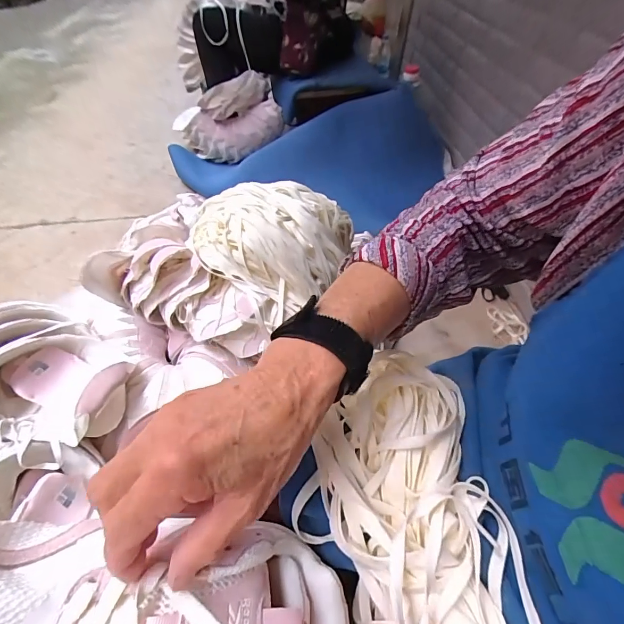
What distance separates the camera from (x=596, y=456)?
0.20 meters

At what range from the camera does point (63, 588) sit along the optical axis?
7.64 inches

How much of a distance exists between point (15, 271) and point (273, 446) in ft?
4.21

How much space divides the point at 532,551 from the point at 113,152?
76.65 inches

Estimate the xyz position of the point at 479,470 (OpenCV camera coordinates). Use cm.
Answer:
(12.4, 11.7, 28.7)

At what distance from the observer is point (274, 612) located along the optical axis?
0.717 feet

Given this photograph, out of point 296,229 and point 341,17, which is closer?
point 296,229

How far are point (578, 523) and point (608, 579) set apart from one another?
2.4 centimetres

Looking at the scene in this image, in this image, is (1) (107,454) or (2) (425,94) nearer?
(1) (107,454)

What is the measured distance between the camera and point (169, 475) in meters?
0.17

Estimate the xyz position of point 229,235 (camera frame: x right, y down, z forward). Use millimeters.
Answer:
(-129, -120, 595)

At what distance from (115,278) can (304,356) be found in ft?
2.29

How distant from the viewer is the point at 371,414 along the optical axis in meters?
0.29

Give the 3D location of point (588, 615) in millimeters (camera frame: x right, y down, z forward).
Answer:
(136, 149, 192)

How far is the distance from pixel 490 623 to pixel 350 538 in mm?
92

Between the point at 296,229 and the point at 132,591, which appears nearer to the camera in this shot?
the point at 132,591

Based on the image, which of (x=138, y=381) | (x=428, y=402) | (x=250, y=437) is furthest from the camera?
(x=138, y=381)

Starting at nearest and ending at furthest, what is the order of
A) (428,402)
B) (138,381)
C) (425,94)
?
(428,402) → (138,381) → (425,94)

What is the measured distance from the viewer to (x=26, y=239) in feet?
4.03

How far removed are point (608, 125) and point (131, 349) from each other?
2.397ft

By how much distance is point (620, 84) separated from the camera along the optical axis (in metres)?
0.19

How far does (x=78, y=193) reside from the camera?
56.85 inches

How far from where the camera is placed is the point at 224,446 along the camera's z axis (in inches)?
7.15
